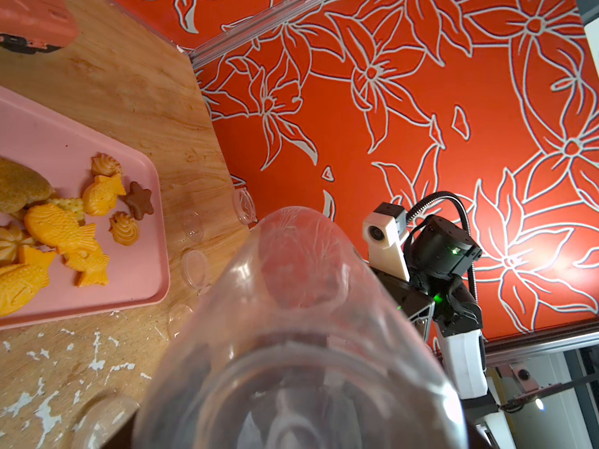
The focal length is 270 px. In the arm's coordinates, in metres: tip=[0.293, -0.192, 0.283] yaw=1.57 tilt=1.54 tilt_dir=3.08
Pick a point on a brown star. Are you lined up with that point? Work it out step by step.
Brown star: at (138, 197)
Spot straight below the gripper: left of the picture
Gap right in the picture ≈ -0.002 m
Gap up in the picture ≈ 0.278 m
Picture right, in the arm's axes = (cos(yaw), sin(yaw)) = (cos(1.57), sin(1.57)) = (0.001, 1.000)
Picture up, in the arm's axes = (-sin(yaw), cos(yaw)) = (-1.000, 0.001)
Move = gap right · picture right + gap up · picture up = -0.002 · (0.001, 1.000) + 0.278 · (-1.000, 0.001) = (-0.278, -0.002) m
Goal = tip + move = (0.293, -0.192) + (-0.278, -0.002) = (0.015, -0.194) m
Distance to move = √((-0.278)² + (-0.002)²) = 0.278 m
Lined up (within 0.02 m)? 0.278 ≥ 0.02, so no
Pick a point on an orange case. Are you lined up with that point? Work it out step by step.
Orange case: at (1, 5)
Spot straight below the gripper: left of the picture
Gap right in the picture ≈ -0.215 m (as if seen from straight overhead; perspective puts the point's pixel right of the landing spot)
Gap up in the picture ≈ 0.248 m
Picture right, in the arm's axes = (cos(yaw), sin(yaw)) = (cos(1.57), sin(1.57)) = (0.001, 1.000)
Picture up, in the arm's axes = (-sin(yaw), cos(yaw)) = (-1.000, 0.001)
Move = gap right · picture right + gap up · picture up = -0.215 · (0.001, 1.000) + 0.248 · (-1.000, 0.001) = (-0.248, -0.215) m
Goal = tip + move = (0.293, -0.192) + (-0.248, -0.215) = (0.045, -0.407) m
Distance to move = √((-0.248)² + (-0.215)²) = 0.328 m
Lined up (within 0.02 m)? 0.328 ≥ 0.02, so no
